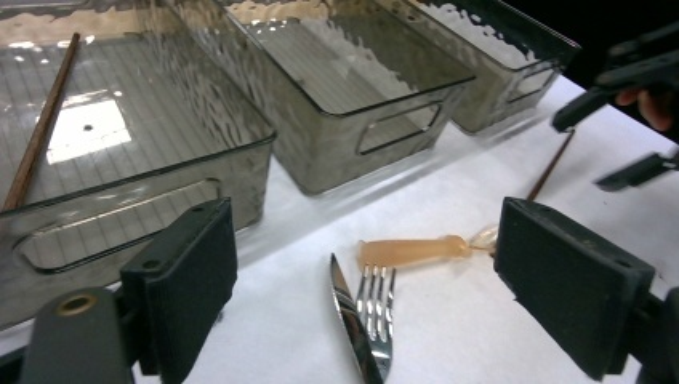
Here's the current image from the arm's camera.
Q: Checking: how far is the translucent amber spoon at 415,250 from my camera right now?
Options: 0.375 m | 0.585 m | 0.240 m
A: 0.240 m
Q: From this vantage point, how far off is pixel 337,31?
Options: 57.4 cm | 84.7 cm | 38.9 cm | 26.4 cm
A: 38.9 cm
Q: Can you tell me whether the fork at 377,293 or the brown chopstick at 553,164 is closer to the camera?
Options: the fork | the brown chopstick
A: the fork
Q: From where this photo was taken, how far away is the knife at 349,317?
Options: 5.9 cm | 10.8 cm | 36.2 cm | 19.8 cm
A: 19.8 cm
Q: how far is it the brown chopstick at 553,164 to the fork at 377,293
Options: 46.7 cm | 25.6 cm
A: 25.6 cm
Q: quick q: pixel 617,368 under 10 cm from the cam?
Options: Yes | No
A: Yes
